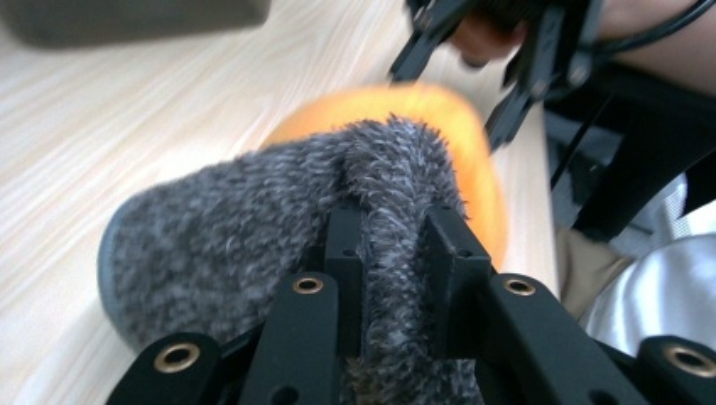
Seen from the camera, which is farther off, the spot at (x=215, y=318) or the spot at (x=252, y=103)?
=> The spot at (x=252, y=103)
Distance of the grey fuzzy fabric located at (x=279, y=210) from the lens?
=> Around 0.09 m
Is the spot at (x=245, y=363) at less than 0.03 m from the camera? Answer yes or no.
=> No
